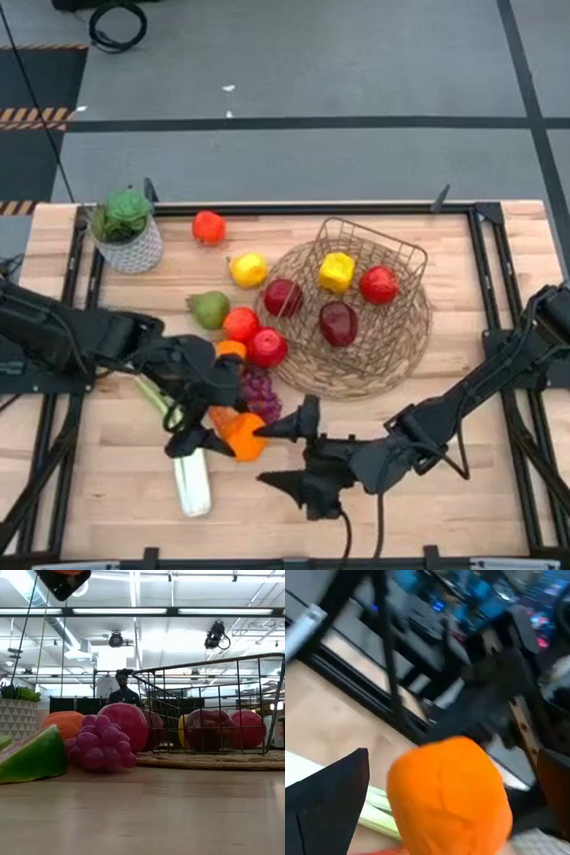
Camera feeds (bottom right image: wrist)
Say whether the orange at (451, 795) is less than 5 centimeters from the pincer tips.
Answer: yes
